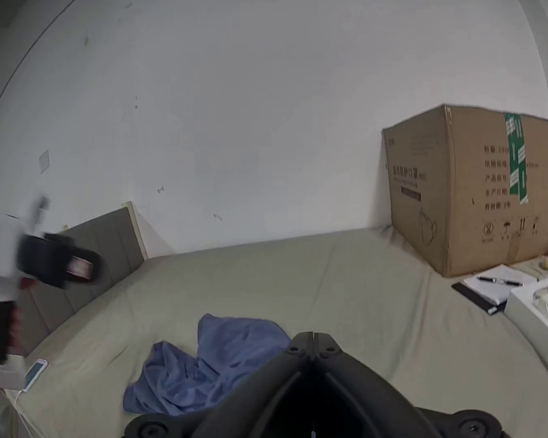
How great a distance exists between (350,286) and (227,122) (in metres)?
0.989

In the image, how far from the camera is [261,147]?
1.153 metres

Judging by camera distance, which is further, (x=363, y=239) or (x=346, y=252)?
(x=363, y=239)

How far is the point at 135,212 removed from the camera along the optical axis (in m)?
1.360

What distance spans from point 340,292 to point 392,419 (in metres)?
0.613

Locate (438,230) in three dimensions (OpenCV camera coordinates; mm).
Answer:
(498, 28, 587)

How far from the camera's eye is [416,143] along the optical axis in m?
0.672

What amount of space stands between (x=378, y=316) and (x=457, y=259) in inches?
12.61

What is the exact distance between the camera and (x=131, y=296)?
2.783 ft

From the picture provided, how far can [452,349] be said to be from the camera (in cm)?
30.6

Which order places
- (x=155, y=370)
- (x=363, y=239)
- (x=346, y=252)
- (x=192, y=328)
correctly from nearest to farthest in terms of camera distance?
(x=155, y=370) < (x=192, y=328) < (x=346, y=252) < (x=363, y=239)

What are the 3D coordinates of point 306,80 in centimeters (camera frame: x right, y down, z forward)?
(13.9, -69.9, 103.4)

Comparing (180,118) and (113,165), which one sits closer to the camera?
(180,118)

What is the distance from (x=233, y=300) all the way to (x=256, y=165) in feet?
2.338

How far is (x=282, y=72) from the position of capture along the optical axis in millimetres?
1041

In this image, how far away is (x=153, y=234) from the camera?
137.6 centimetres

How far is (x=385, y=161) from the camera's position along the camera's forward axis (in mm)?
1067

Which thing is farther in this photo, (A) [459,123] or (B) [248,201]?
(B) [248,201]

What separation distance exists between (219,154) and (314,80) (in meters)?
0.615

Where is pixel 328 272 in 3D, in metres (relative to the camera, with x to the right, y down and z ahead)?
(0.181, 0.179, 0.746)

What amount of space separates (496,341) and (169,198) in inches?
59.85

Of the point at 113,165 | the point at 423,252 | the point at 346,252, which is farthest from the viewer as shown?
the point at 113,165

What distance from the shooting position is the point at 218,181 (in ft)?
4.033
